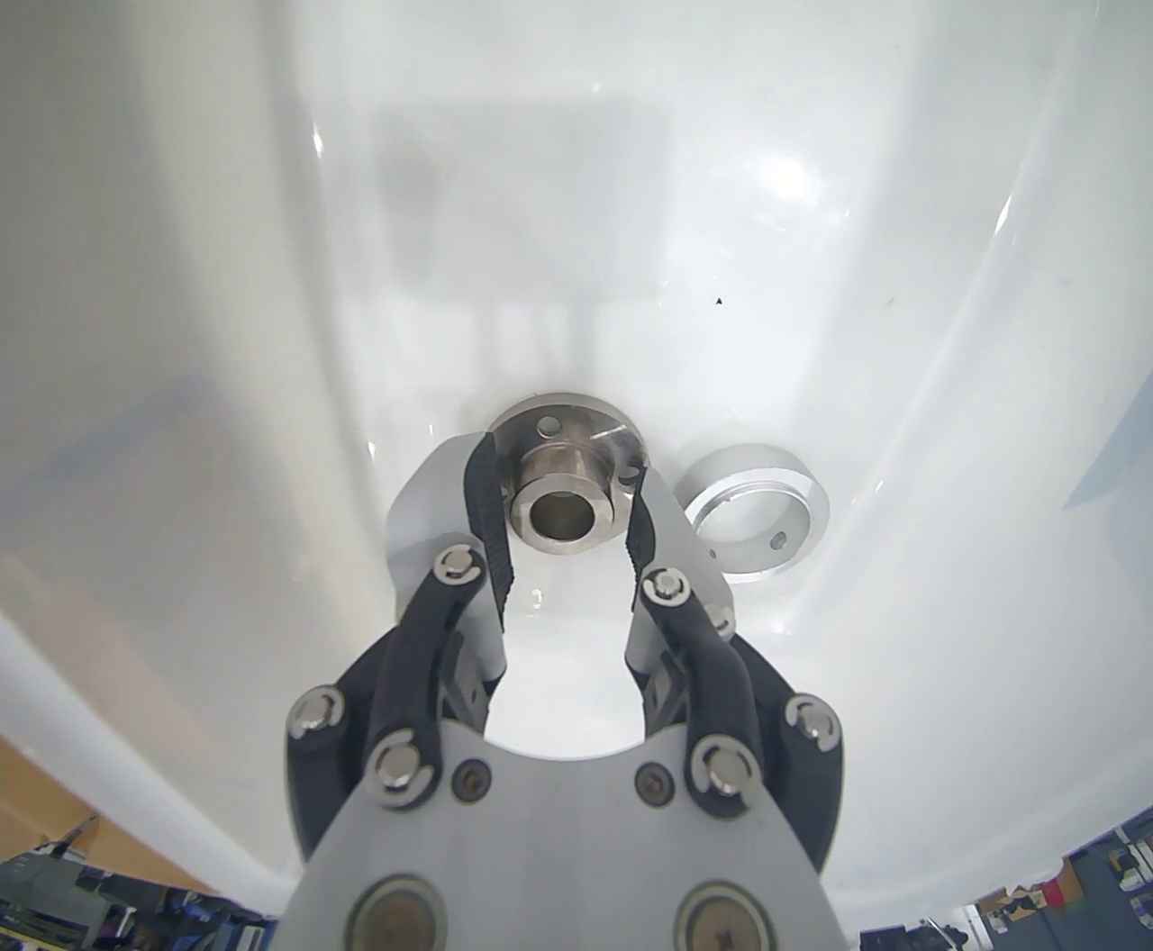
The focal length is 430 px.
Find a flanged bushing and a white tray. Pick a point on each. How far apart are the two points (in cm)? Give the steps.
Flanged bushing: at (564, 515), depth ≈ 12.5 cm
White tray: at (268, 268), depth ≈ 10.7 cm
Difference in the image plane ≈ 9.9 cm
Depth difference = 12.5 − 10.7 = 1.8 cm
Total distance = √(difference in the image plane² + depth difference²) = √(9.9² + 1.8²) = 10.1 cm
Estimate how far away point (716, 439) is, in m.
0.135
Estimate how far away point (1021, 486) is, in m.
0.144
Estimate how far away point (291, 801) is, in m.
0.062
